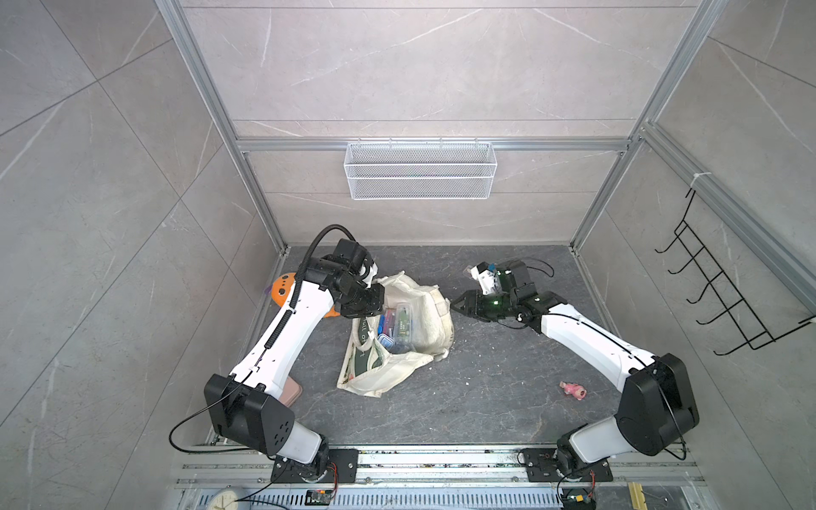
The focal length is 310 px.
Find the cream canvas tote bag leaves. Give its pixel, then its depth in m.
(370, 369), 0.722 m
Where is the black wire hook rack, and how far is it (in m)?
(698, 259), 0.749 m
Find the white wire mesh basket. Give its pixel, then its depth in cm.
(440, 175), 95.5 cm
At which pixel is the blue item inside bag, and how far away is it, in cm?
(387, 328), 92.4 cm
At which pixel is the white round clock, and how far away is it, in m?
(223, 500), 0.676 m
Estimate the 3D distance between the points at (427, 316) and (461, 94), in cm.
61.5
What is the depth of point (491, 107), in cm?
86.8
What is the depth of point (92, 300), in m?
0.541
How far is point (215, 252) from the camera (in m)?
0.873
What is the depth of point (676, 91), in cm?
80.9
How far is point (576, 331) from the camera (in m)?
0.543
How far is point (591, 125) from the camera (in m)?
0.912
